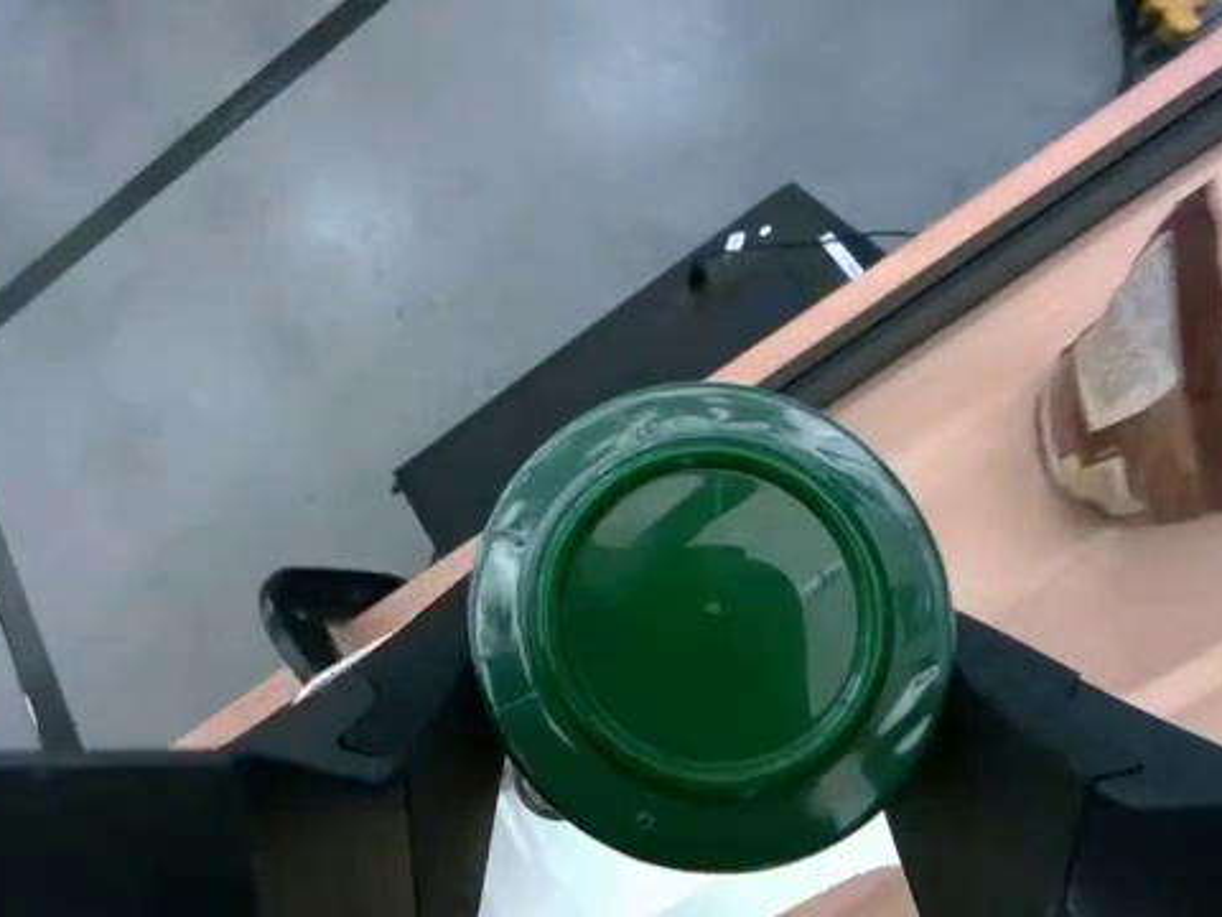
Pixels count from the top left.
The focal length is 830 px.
Please provide the camera-relative position of the green-lidded jar as an (x, y, z) triple in inches, using the convention x right, y down, z forward.
(0.4, 0.5, 2.8)
